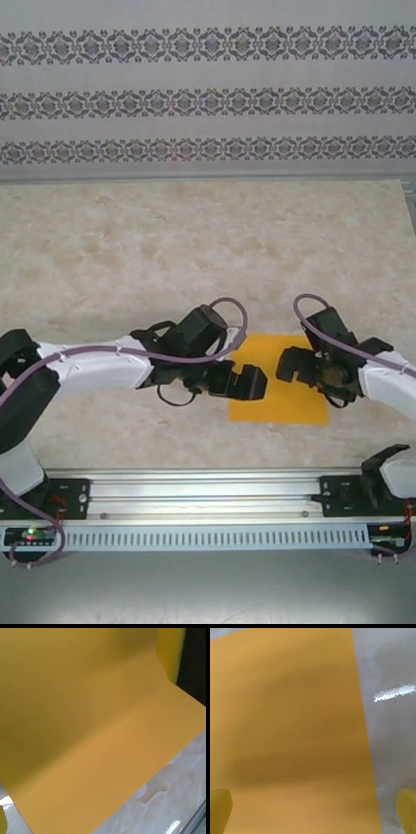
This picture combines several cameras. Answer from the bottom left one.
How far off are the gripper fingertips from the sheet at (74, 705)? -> about 6.7 centimeters
